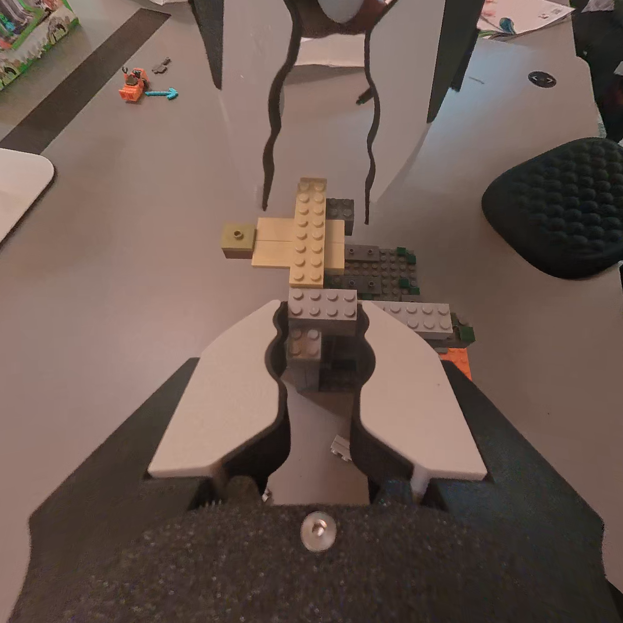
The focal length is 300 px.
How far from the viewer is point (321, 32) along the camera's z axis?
0.519 ft

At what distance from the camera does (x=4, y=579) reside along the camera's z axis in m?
0.17

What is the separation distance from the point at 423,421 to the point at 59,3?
623 millimetres

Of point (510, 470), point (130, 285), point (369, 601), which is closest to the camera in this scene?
point (369, 601)

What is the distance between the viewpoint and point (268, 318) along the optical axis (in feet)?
0.37

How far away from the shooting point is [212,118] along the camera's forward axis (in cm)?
34.6

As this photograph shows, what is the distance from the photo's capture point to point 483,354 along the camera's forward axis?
22.3cm

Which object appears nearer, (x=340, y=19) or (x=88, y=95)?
(x=340, y=19)

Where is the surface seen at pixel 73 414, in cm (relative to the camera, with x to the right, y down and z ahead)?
(-16.1, 7.1, 20.5)

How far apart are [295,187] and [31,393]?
269 mm

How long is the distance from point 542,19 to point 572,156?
332 millimetres

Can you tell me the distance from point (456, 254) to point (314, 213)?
16.8 centimetres

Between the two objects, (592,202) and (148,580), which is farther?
(592,202)

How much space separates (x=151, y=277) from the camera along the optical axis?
254 mm

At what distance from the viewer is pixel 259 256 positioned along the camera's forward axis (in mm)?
159

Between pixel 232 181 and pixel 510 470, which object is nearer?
pixel 510 470

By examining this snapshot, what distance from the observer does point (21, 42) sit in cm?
36.6

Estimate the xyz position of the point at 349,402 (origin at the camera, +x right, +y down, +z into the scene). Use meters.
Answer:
(0.028, 0.066, 0.208)

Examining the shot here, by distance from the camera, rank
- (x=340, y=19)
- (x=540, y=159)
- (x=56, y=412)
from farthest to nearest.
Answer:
(x=540, y=159), (x=56, y=412), (x=340, y=19)

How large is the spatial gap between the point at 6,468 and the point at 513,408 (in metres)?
0.34

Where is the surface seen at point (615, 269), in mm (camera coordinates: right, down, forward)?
(274, -37, 257)

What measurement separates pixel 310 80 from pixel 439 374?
0.42 metres

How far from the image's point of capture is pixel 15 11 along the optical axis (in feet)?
1.19
